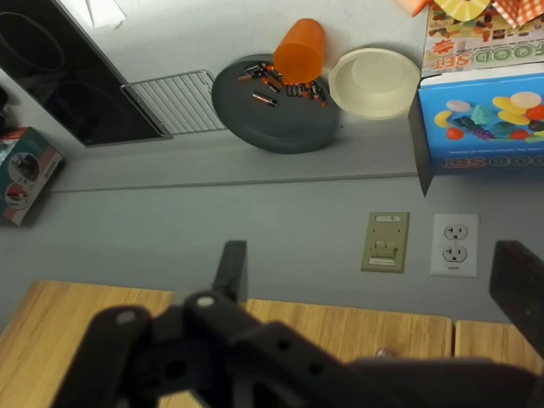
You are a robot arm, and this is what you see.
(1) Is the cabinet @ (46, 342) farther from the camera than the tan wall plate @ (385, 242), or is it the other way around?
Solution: the tan wall plate
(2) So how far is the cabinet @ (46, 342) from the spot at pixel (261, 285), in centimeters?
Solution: 41.8 centimeters
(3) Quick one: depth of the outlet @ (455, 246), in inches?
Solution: 28.2 inches
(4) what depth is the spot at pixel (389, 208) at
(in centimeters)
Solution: 80.6 centimeters
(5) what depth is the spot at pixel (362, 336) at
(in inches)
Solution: 13.2 inches
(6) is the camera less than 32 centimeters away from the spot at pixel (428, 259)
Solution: no
